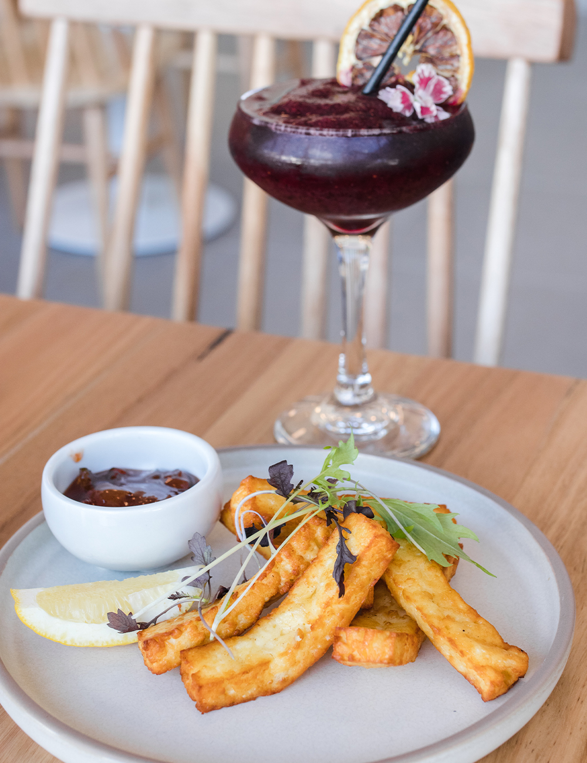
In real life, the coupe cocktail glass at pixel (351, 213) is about 15.9 cm long.
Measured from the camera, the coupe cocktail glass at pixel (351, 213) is 57.3 cm away.
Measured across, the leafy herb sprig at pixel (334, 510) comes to 5.1 cm.
